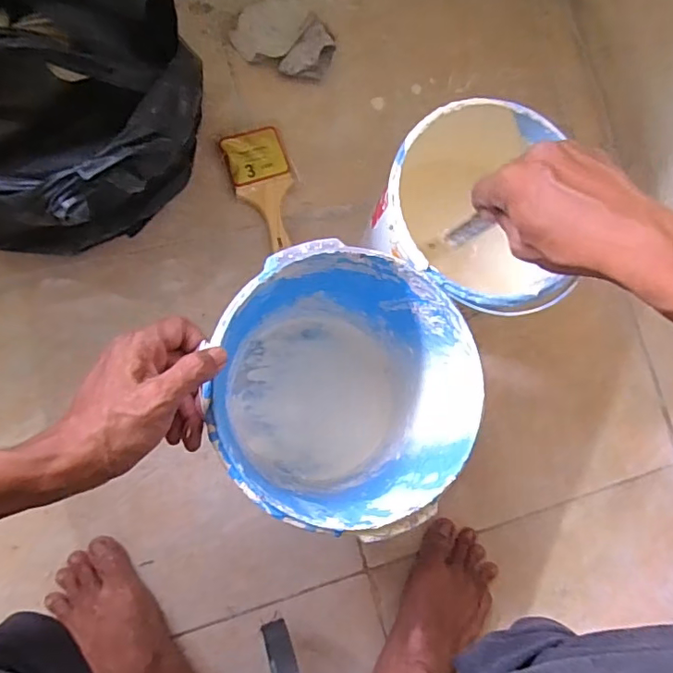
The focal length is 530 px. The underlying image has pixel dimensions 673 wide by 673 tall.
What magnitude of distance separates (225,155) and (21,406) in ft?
1.133

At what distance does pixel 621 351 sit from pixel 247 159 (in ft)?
1.604

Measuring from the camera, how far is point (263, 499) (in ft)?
1.205

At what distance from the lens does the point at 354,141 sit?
62.2 centimetres

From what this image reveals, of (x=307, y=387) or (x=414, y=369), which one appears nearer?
(x=414, y=369)

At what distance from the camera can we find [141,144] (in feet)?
1.273

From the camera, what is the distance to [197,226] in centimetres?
58.8

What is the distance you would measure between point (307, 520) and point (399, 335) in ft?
0.704

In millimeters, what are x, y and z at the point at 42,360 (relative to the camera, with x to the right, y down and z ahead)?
(-313, 26, 562)

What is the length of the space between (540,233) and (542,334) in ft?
1.012

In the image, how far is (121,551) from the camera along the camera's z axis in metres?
0.535

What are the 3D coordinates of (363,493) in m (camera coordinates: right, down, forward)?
(0.024, 0.140, 0.471)

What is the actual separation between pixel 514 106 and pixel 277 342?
32.1 centimetres

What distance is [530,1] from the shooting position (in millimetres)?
665

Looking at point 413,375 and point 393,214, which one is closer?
point 393,214

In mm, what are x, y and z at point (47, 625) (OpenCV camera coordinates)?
(-209, 209, 381)

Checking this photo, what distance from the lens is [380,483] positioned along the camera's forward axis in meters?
0.475

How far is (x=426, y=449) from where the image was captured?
1.518ft

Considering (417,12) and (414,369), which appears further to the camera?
(417,12)

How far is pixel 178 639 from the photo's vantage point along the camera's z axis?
53.0 centimetres

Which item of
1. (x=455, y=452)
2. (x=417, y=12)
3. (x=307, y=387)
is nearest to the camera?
(x=455, y=452)

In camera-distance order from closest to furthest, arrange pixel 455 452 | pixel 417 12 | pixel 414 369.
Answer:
pixel 455 452
pixel 414 369
pixel 417 12

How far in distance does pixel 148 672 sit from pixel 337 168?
0.545 m
